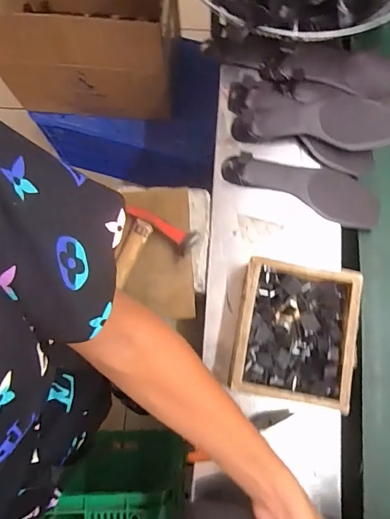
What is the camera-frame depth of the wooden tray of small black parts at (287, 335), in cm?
55.1
